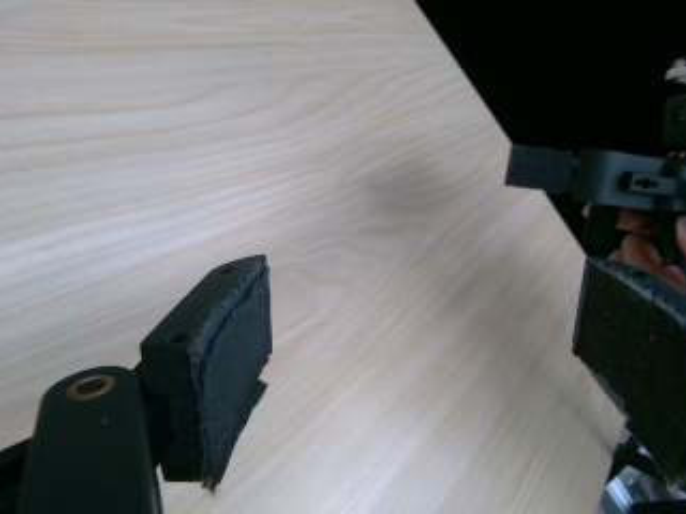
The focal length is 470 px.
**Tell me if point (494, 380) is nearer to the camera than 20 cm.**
no

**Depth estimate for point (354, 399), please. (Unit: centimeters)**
approx. 24.4 cm

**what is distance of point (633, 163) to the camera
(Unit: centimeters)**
approx. 20.2 cm

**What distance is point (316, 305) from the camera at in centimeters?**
approx. 25.5 cm

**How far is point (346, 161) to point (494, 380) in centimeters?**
approx. 18.1 cm

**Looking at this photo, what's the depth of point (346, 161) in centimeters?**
approx. 32.0 cm

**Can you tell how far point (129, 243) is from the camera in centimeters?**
approx. 21.4 cm

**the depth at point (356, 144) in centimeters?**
approx. 33.6 cm

